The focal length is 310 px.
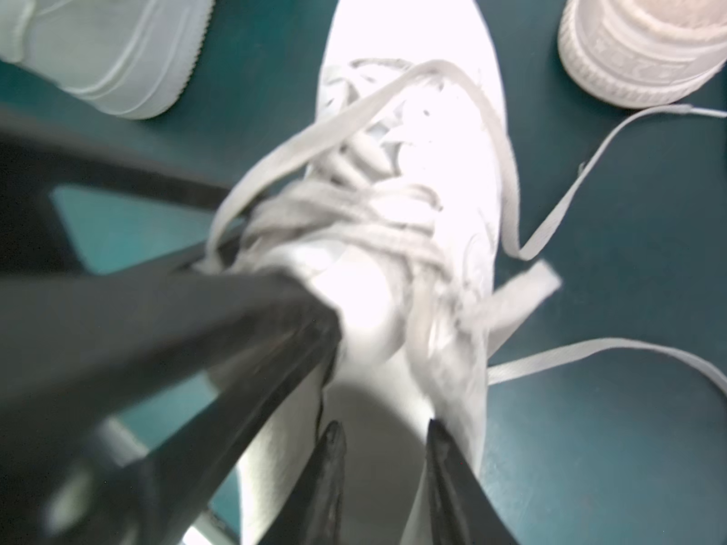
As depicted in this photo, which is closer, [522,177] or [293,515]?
[293,515]

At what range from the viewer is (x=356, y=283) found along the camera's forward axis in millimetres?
82

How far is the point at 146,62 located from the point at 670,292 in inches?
13.02

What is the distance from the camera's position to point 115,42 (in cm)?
18.1

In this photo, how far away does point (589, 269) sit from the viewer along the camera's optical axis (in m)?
0.164

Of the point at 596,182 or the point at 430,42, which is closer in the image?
the point at 430,42

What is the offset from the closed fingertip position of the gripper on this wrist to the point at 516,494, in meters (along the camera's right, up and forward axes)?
(0.081, -0.066, 0.073)

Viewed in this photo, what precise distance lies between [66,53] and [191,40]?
7.1 cm

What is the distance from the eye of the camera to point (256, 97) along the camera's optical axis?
0.214m

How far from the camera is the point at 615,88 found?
151 mm

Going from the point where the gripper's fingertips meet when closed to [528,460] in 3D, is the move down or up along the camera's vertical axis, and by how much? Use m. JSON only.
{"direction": "down", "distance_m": 0.048}

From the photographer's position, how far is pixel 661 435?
154 millimetres

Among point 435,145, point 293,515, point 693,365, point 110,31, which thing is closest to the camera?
point 293,515

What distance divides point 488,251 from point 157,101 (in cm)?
24.4

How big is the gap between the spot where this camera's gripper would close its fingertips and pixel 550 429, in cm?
12.6

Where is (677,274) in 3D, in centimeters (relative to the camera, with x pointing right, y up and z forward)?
(16.5, -0.1, 15.4)

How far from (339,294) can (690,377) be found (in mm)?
194

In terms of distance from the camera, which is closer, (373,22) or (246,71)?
(373,22)

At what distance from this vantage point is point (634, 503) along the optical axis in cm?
15.6

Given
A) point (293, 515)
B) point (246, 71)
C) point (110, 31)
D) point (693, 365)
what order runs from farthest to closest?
point (246, 71), point (110, 31), point (693, 365), point (293, 515)

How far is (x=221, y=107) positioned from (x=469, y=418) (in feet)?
0.779

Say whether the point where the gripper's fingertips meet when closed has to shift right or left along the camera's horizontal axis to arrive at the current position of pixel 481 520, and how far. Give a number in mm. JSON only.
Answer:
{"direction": "right", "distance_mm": 20}

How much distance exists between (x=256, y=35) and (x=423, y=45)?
163 mm

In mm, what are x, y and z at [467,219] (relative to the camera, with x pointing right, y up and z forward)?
(34, 16, 98)

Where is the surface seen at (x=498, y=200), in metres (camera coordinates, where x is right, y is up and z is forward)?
(0.047, 0.023, 0.105)

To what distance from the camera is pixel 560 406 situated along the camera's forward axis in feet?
0.541

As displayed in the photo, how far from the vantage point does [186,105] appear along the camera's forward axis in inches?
8.92
